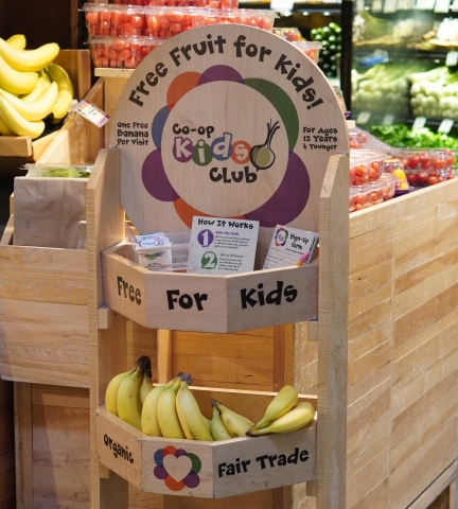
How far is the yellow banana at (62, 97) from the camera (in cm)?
360.1
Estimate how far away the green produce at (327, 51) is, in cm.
628.5
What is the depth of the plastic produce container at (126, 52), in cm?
314.5
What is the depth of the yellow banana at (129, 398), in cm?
221.5
